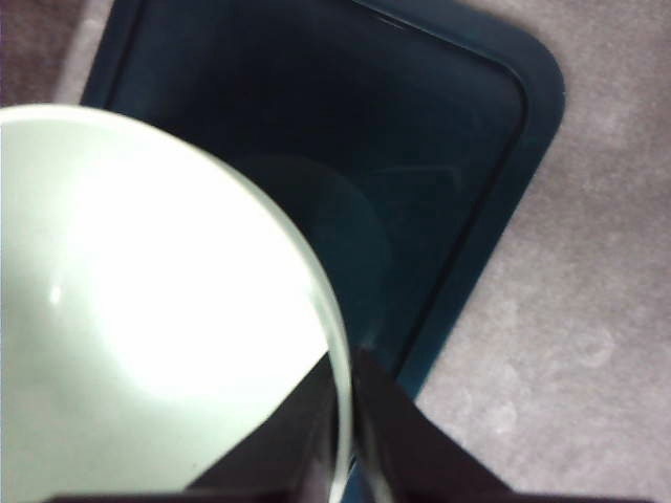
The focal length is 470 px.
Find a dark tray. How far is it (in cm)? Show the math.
Pixel: (396, 123)
Edges: (109, 23), (501, 231)
Apparent span = √((501 - 109)² + (231 - 23)²) = 444 px
Physical span ≈ 16.0 cm
Depth = focal length · physical span / apparent span = 470 · 16.0 / 444 = 16.9 cm
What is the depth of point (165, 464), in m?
0.146
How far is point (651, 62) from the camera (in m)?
0.154
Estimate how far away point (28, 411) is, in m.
0.149
